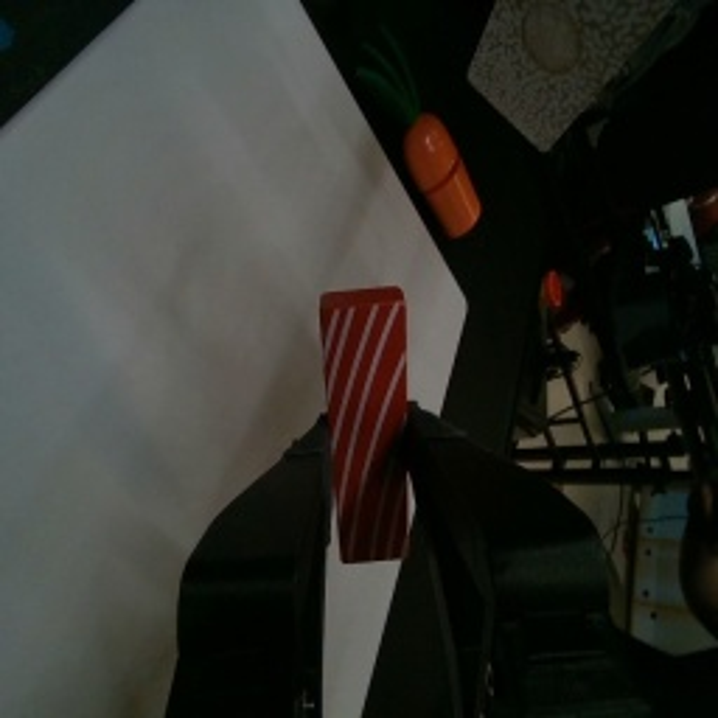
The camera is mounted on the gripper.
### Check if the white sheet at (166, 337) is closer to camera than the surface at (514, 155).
yes

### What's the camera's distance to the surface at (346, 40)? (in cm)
31.2 cm

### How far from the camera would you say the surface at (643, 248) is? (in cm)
65.9 cm

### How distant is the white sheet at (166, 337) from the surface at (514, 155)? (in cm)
42.4 cm

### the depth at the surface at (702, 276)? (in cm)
58.6 cm

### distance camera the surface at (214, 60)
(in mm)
237 mm

